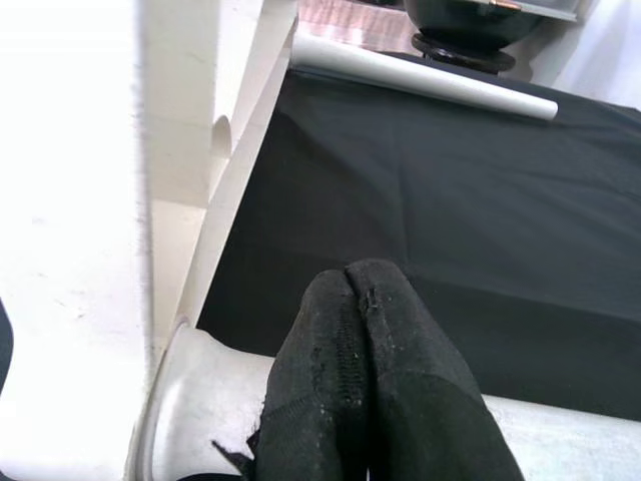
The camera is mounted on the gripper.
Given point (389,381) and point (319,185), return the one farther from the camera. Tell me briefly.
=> Point (319,185) is the more distant one.
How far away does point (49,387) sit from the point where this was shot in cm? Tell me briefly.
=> It's roughly 8.7 cm from the lens.
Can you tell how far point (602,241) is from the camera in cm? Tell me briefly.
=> Roughly 34.1 cm.
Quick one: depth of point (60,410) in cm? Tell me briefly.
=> Approximately 8.7 cm.
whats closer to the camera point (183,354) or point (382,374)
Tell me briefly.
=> point (382,374)
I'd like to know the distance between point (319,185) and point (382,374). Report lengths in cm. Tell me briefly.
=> It's about 27.1 cm.
